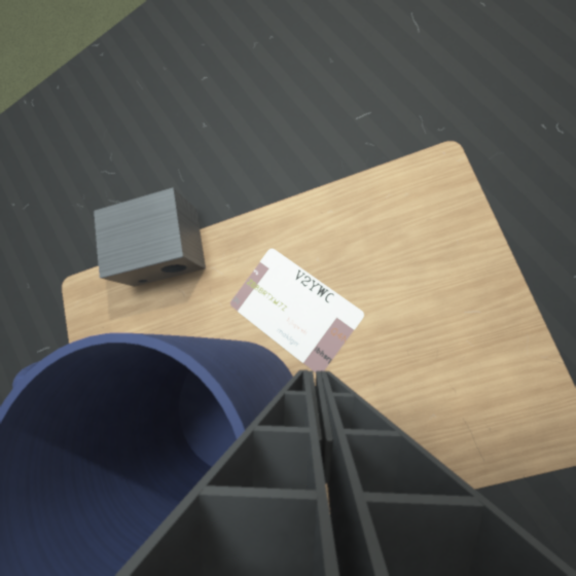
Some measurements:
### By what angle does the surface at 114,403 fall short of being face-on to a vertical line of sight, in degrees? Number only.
88

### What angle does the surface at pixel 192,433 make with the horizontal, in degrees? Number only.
0

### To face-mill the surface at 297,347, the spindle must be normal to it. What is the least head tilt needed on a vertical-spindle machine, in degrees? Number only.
0

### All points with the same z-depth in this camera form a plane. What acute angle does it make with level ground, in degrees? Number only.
13

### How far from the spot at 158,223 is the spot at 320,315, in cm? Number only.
13.0

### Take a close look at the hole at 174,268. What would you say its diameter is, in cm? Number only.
1.8

